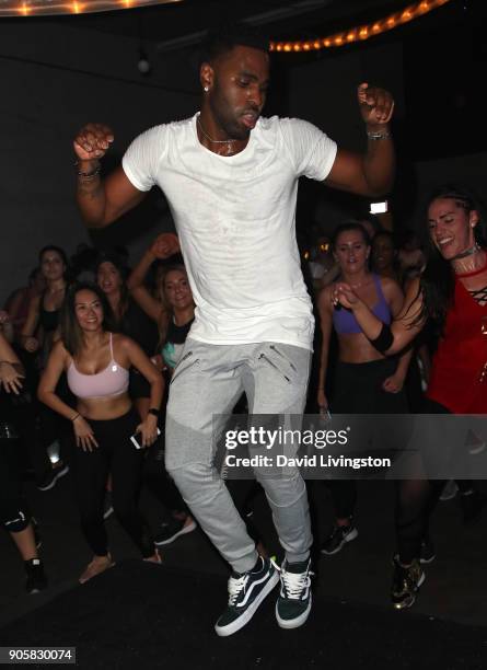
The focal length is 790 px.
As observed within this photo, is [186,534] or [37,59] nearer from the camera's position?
[186,534]

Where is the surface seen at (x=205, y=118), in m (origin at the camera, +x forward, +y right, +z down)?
(2.58, -0.13, -0.71)

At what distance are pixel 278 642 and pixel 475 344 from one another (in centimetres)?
149

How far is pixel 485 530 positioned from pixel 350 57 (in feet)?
29.3

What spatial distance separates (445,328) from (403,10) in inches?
249

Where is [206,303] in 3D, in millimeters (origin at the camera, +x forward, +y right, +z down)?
(2738, -129, -109)

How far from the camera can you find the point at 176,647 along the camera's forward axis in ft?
8.96

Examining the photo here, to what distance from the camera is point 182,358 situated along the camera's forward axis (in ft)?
9.16

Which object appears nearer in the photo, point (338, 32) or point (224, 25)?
point (224, 25)

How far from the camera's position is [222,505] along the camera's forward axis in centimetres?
275

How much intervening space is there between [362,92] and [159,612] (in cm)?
200

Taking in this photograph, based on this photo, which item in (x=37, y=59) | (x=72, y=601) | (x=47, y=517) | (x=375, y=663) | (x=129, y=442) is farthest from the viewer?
(x=37, y=59)

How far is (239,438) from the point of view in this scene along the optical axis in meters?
3.69

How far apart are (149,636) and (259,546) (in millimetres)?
1094

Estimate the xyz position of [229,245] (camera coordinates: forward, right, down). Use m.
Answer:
(2.59, -0.05, -0.29)

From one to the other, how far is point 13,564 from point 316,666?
2676mm

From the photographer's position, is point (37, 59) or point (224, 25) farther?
point (37, 59)

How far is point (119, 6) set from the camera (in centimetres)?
423

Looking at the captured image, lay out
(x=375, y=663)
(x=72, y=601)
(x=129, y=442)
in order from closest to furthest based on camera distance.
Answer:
1. (x=375, y=663)
2. (x=72, y=601)
3. (x=129, y=442)

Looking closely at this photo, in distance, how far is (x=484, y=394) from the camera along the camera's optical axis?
10.9 feet

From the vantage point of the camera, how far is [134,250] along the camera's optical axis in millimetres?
10219

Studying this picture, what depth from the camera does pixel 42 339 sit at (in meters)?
6.53

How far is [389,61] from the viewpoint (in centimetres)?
1183
